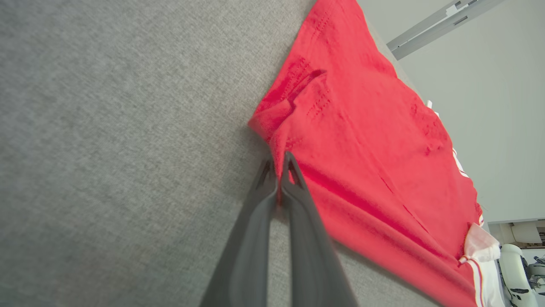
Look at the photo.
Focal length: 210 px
direct distance the surface at [260, 196]–the surface at [248, 163]: 40 millimeters
the surface at [319, 187] distance from viewpoint: 135 millimeters
sensor-to-surface at [260, 196] distance: 77 millimeters
the surface at [259, 105] depth estimate: 126 millimeters
larger camera distance the surface at [108, 289] or the surface at [399, 217]: the surface at [399, 217]
est. distance the surface at [187, 188] to the surface at [259, 105]: 62 millimeters
measured depth of the surface at [248, 163]: 115 millimeters
